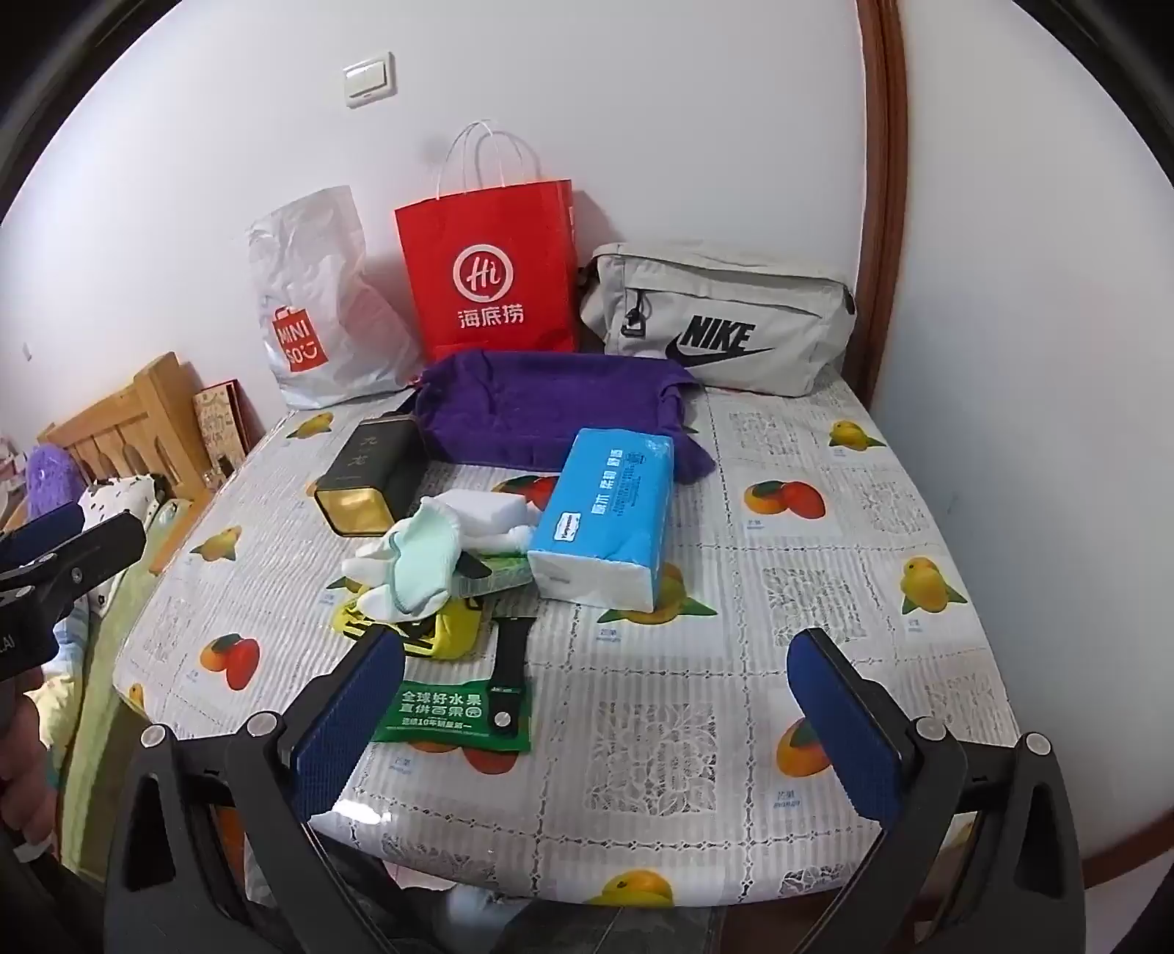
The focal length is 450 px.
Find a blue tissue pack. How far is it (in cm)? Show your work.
Position in the image: (596, 541)
Edges: (545, 509), (664, 526)
Size in the image = sqrt((664 - 545)^2 + (526 - 509)^2) = 120 px
Actual size ≈ 8.9 cm
Depth = focal length * actual size / size in the image = 450 * 8.9 / 120 = 33.4 cm
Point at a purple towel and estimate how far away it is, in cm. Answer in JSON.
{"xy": [499, 409], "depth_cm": 56.0}
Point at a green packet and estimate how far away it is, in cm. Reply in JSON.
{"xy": [425, 713], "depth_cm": 26.9}
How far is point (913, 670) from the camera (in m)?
0.263
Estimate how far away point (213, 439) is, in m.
0.787
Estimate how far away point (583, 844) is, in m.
0.205
